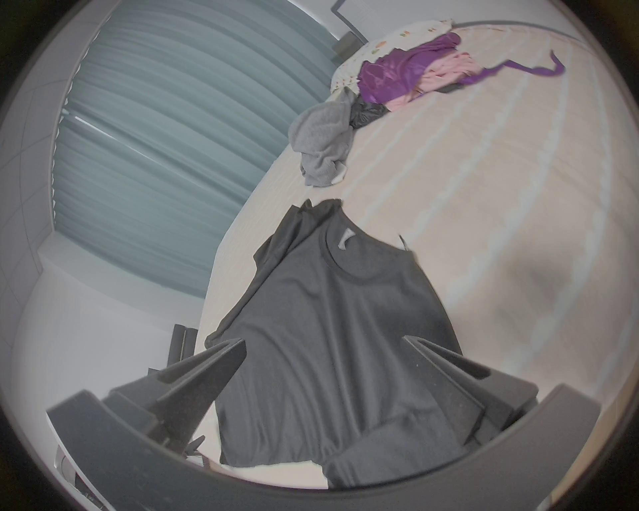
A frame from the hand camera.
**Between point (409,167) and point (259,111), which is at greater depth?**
point (259,111)

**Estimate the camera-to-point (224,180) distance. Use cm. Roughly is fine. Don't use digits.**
one hundred thirty-five centimetres

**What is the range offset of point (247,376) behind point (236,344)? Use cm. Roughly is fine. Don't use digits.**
twenty-one centimetres

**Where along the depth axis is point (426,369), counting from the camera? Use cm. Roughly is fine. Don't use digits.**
six centimetres

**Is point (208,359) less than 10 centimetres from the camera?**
yes

